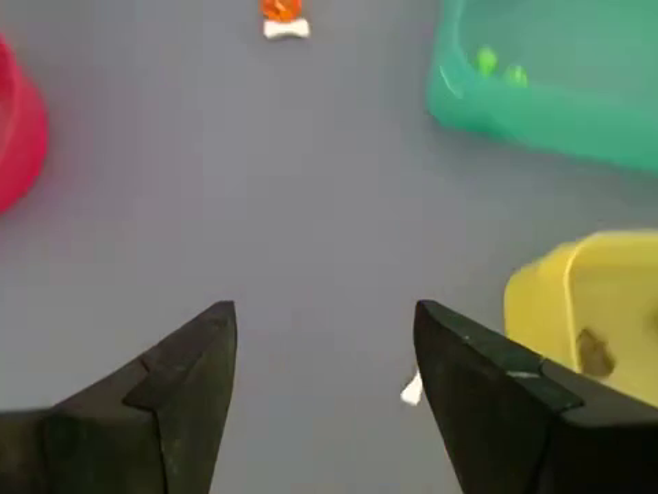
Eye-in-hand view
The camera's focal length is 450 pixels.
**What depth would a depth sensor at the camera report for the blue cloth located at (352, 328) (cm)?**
I can't spot any blue cloth.

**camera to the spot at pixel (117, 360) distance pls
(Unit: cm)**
22.5 cm.

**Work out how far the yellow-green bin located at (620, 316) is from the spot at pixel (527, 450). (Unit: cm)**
21.8 cm.

